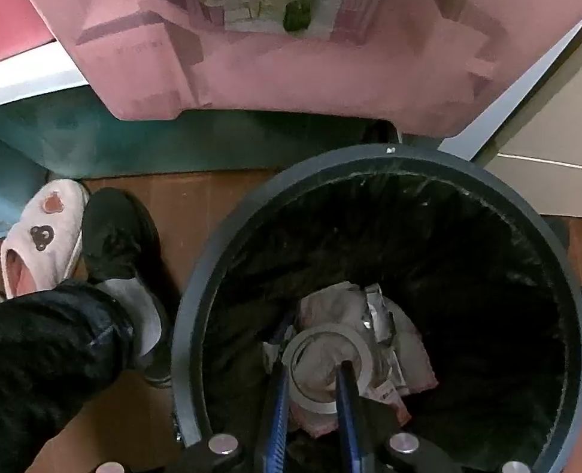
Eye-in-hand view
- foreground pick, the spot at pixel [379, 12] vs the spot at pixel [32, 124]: the spot at pixel [379, 12]
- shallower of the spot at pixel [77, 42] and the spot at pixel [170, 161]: the spot at pixel [77, 42]
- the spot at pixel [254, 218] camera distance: 8.1 inches
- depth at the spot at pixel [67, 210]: 19.1 inches
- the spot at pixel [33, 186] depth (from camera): 19.0 inches
